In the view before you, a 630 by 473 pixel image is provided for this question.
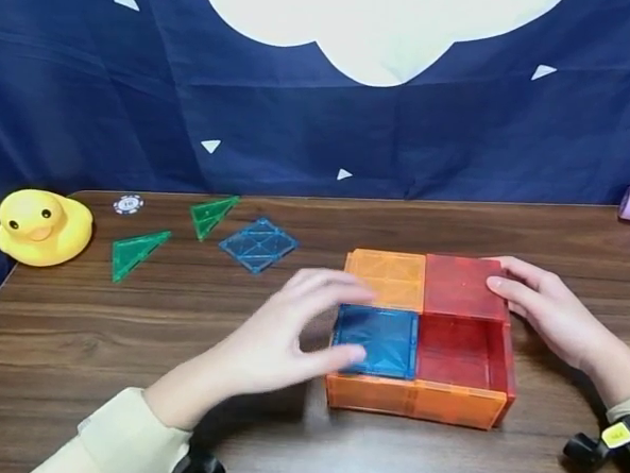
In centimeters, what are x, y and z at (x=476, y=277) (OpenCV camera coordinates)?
(16.0, 4.5, 49.0)

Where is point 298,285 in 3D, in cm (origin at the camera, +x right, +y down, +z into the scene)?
(-1.4, 4.7, 43.8)

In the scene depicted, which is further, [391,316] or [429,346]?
[429,346]

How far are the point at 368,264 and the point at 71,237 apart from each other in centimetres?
38.5

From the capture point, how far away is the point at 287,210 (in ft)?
2.30

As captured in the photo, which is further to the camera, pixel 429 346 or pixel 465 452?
pixel 429 346

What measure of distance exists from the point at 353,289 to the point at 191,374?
5.95 inches

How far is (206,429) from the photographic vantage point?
0.49 m

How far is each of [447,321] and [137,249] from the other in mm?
401

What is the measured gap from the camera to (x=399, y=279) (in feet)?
1.62

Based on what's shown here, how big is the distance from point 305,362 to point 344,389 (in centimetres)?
7.6

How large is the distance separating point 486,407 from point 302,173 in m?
0.39

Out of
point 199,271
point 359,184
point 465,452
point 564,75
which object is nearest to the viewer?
point 465,452

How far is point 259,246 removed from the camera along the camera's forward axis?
2.104 feet

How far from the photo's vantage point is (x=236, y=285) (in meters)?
0.61

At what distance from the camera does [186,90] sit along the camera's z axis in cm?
57.4

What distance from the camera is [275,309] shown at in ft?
1.35

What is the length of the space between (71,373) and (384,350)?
330mm

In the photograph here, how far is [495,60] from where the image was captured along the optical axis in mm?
518

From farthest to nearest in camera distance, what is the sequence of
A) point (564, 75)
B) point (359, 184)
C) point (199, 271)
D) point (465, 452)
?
point (359, 184), point (199, 271), point (564, 75), point (465, 452)

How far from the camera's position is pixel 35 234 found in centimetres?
59.8

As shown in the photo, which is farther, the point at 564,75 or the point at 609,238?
the point at 609,238

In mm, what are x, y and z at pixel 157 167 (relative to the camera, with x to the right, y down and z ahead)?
(-218, -106, 703)
